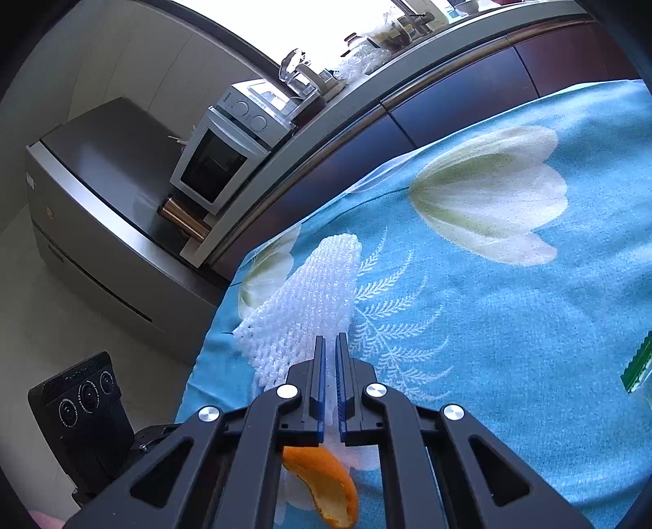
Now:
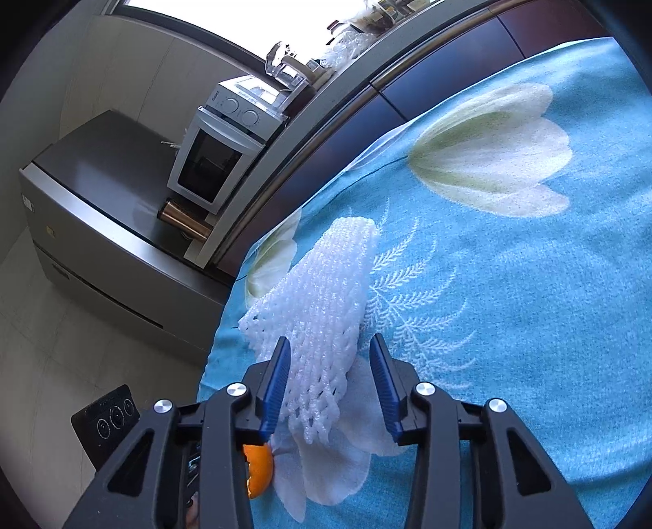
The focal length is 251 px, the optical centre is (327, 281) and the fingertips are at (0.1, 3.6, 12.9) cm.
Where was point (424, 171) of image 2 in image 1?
[423, 205]
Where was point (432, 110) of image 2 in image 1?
[439, 142]
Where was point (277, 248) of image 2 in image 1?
[274, 260]
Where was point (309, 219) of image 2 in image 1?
[308, 236]
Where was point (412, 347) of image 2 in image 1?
[394, 374]
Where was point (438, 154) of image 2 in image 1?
[439, 190]
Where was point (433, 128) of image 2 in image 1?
[437, 162]
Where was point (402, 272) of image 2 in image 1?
[392, 302]
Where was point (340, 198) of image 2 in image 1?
[339, 220]
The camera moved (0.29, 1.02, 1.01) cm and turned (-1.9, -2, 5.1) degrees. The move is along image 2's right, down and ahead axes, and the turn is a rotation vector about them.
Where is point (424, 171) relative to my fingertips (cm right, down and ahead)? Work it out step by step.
Match in image 1: (423, 205)
Lens distortion: too large to triangulate
Depth ≈ 16.6 cm
Right of the camera ≈ 7.3 cm
Down from the camera ≈ -8.3 cm
From the fingertips = (right, down, depth) - fingertips = (7.3, -8.3, 16.6) - (0.1, 3.6, 12.9) = (7.2, -11.9, 3.7) cm
Would the fingertips close on that exact spot? no
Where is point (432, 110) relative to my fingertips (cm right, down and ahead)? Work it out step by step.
Match in image 1: (439, 142)
Lens distortion: too large to triangulate
Depth ≈ 17.0 cm
Right of the camera ≈ 9.4 cm
Down from the camera ≈ -15.4 cm
From the fingertips = (right, down, depth) - fingertips = (9.4, -15.4, 17.0) - (0.1, 3.6, 12.9) = (9.3, -19.0, 4.1) cm
Would the fingertips close on that exact spot? no
